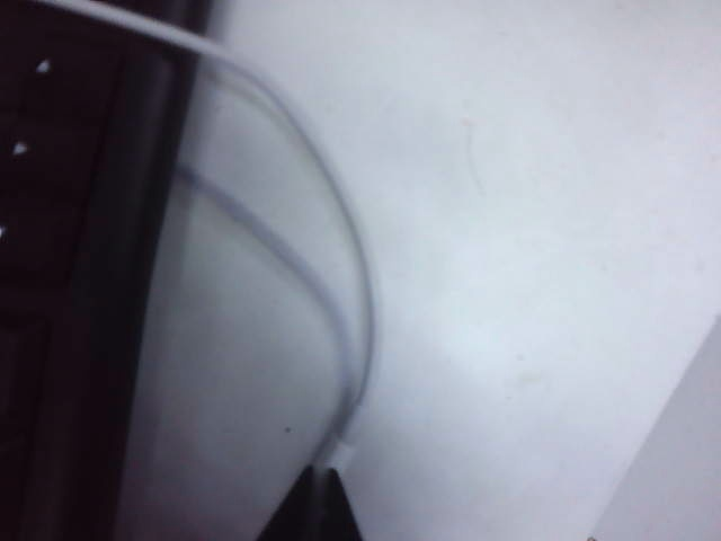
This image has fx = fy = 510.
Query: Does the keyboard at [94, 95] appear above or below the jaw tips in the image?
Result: above
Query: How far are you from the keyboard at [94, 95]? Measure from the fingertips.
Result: 10.6 cm
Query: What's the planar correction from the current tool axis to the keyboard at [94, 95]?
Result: left by 6.0 cm, up by 5.6 cm
